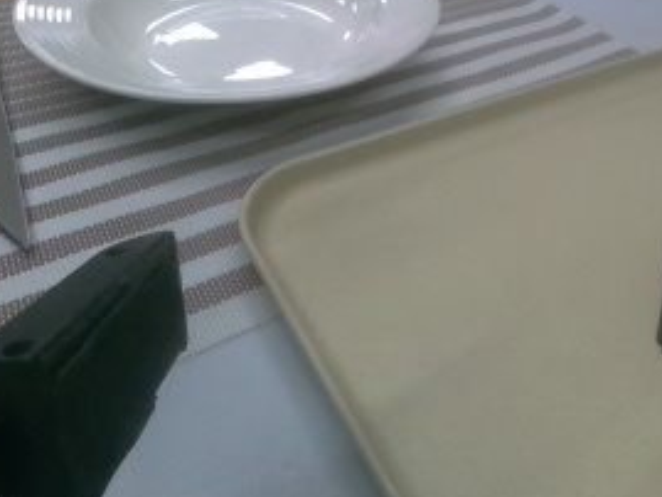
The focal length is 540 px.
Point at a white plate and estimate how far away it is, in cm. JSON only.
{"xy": [215, 13], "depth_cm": 32.1}
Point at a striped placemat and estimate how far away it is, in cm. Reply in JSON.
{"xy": [136, 166], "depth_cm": 22.6}
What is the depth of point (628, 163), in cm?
24.9
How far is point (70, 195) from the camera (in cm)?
21.1
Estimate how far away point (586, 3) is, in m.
0.381
